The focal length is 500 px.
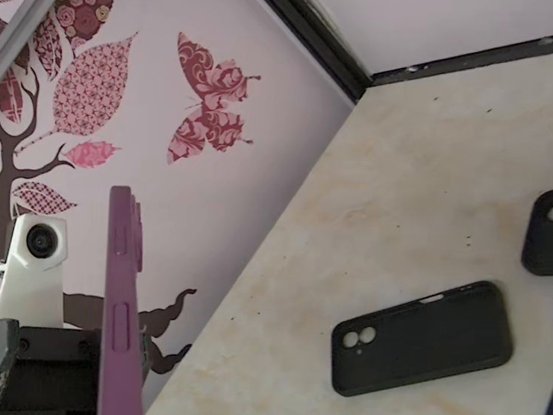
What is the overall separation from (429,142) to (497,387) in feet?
1.002

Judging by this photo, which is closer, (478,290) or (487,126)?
(478,290)

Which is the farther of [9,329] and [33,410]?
[33,410]

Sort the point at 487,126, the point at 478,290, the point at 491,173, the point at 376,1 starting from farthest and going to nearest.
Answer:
the point at 376,1 → the point at 487,126 → the point at 491,173 → the point at 478,290

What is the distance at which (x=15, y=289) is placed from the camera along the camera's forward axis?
28.7 cm

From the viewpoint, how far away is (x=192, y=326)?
789mm

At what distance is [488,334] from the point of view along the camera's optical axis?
18.04 inches

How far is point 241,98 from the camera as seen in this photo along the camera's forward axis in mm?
802

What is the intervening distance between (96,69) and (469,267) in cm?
49.9

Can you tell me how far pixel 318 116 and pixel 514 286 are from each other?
18.10 inches

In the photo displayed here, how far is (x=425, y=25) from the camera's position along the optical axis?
754 mm

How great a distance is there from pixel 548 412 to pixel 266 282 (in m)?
0.359

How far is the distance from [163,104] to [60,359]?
1.679ft

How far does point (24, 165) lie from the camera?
63.1 cm

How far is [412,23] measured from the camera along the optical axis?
76.1cm

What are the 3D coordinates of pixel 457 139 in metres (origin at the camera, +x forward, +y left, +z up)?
(0.640, -0.181, 0.066)

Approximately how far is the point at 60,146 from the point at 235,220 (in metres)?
0.295

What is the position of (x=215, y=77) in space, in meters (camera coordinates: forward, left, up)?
(0.775, 0.099, 0.183)

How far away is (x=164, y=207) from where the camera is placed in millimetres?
750

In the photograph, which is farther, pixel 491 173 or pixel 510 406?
pixel 491 173

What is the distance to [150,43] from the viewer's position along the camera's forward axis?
28.18 inches

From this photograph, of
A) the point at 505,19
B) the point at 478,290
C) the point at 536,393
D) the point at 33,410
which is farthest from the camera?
the point at 505,19

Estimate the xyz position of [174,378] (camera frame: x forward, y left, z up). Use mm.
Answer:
(695, 146, -229)
